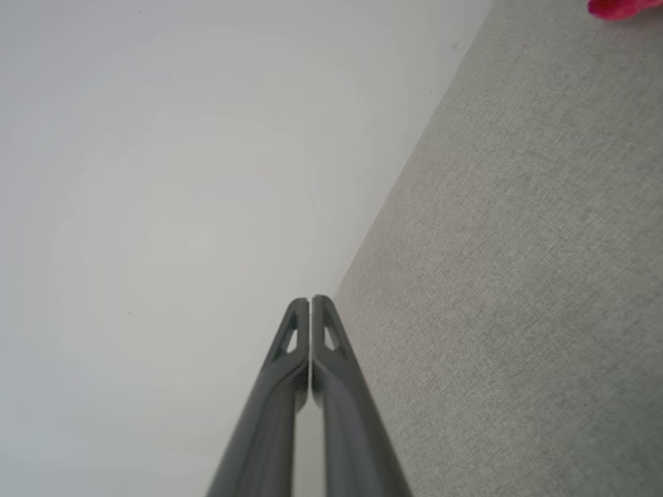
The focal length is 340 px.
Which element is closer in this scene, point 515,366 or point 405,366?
point 515,366

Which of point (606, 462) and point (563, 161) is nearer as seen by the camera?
point (606, 462)

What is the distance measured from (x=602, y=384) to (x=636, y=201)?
77 millimetres

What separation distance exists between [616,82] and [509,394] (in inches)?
6.46

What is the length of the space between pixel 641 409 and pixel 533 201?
0.357 feet

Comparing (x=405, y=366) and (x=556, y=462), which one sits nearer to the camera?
(x=556, y=462)

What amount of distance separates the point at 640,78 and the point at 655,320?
0.114 m

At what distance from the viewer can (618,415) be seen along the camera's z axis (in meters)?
0.134

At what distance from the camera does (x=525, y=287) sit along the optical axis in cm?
18.4

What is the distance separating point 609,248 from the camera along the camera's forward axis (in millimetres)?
152

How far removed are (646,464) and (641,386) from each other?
27 mm

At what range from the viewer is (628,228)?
0.486ft

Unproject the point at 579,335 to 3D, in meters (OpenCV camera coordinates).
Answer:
(0.107, 0.038, 0.153)

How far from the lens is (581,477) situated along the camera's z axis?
0.139m

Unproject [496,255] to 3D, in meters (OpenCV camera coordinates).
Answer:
(0.097, 0.004, 0.209)

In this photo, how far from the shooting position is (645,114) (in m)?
0.155

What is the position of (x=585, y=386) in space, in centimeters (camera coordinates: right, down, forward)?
(10.5, 5.7, 14.6)

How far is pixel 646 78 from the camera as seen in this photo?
0.159 m

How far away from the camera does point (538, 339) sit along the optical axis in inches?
6.66

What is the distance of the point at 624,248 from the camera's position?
0.147m

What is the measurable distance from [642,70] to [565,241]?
87 mm
